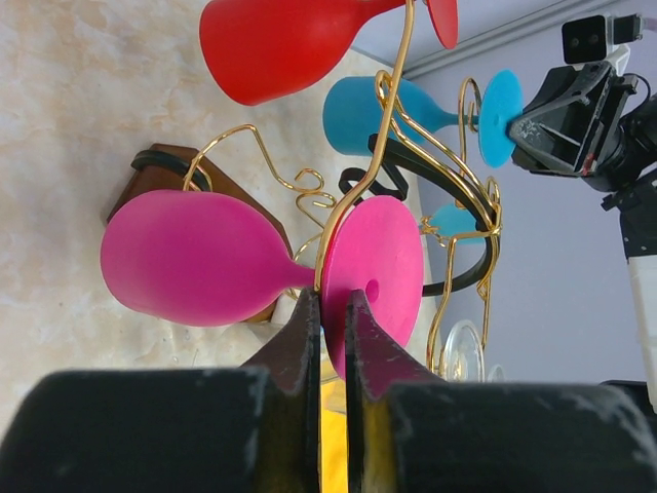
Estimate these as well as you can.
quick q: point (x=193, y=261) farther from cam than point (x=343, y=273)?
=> Yes.
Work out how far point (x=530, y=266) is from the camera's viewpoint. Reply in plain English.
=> About 815 mm.
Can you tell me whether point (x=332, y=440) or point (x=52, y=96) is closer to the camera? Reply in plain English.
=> Point (x=52, y=96) is nearer the lens.
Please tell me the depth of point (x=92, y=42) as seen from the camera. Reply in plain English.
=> Point (x=92, y=42) sits about 354 mm away.
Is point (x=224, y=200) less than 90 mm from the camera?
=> No.
